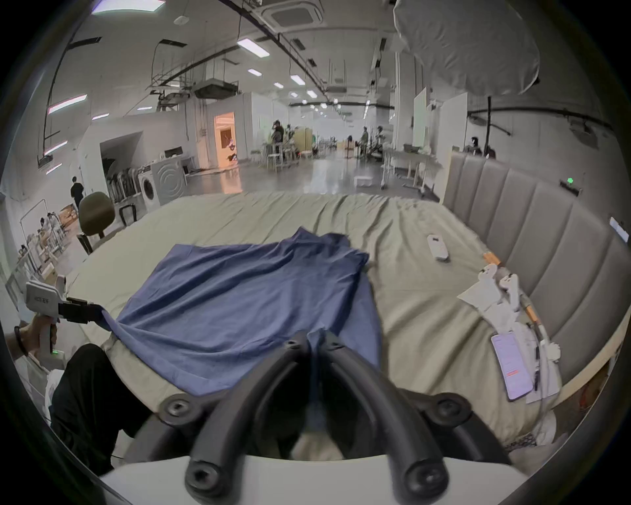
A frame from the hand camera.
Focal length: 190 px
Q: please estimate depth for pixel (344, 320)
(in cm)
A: 33.6 centimeters.
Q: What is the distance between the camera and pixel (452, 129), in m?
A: 1.894 meters.
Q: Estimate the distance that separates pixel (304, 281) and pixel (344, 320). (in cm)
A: 14.1 centimeters.
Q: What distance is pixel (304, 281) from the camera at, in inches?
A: 17.1 inches.
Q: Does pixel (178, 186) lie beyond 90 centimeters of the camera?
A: Yes.
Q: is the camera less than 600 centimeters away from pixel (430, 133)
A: Yes.
